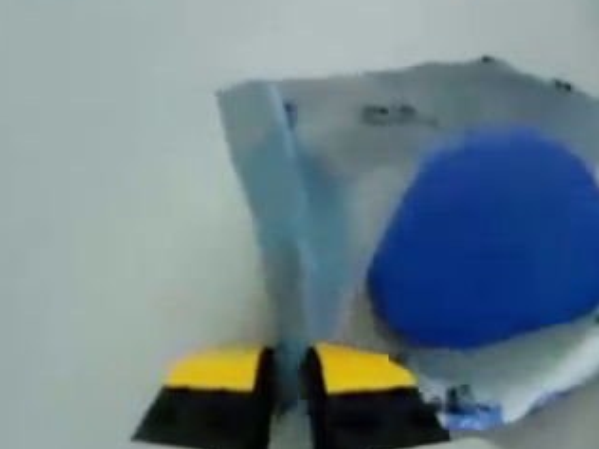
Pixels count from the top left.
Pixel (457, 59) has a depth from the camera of 5.6 in.
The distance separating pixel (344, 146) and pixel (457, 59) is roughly 2.6 in.
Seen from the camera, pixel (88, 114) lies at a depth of 5.1 in.
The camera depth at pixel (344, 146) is 5.0 in.
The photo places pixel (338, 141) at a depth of 5.0 in.
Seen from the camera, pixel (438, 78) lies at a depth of 5.2 in.
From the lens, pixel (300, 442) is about 5.2 in away.
